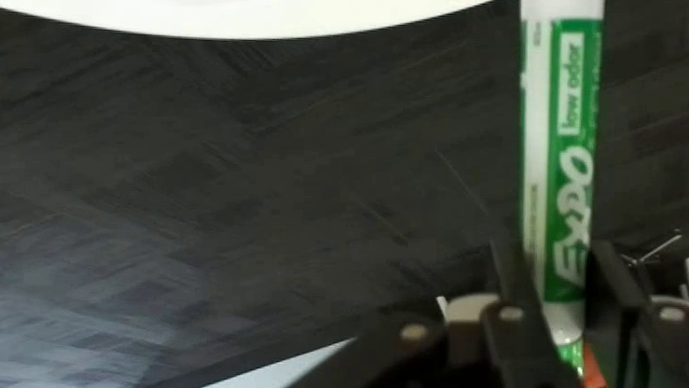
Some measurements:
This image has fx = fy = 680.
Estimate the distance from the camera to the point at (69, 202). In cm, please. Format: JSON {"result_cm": 204}
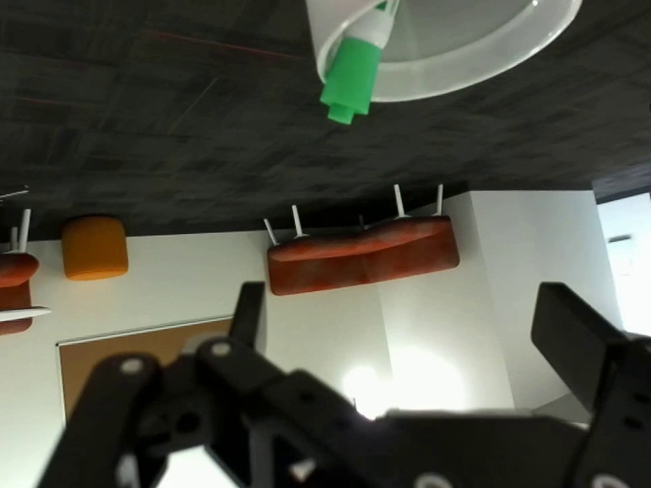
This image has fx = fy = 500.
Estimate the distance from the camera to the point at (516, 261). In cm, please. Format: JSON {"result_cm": 470}
